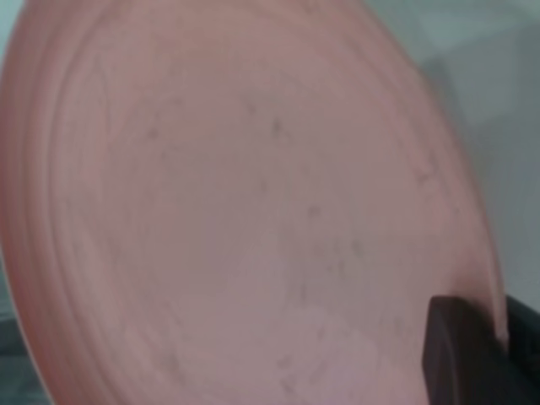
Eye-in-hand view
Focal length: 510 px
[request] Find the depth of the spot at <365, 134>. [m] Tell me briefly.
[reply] Along the camera's viewing axis, the spot at <365, 134> is 0.135 metres out.
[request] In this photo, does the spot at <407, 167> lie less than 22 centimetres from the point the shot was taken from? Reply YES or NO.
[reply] YES
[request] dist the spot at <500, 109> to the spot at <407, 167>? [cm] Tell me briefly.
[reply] The distance separating the spot at <500, 109> and the spot at <407, 167> is roughly 7.5 centimetres.
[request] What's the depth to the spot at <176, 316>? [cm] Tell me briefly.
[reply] From the viewpoint of this photo, the spot at <176, 316> is 19.9 centimetres away.
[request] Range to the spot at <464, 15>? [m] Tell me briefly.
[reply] The camera is separated from the spot at <464, 15> by 0.189 metres.
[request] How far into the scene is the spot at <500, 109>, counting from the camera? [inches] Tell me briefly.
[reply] In this image, the depth of the spot at <500, 109> is roughly 7.2 inches.
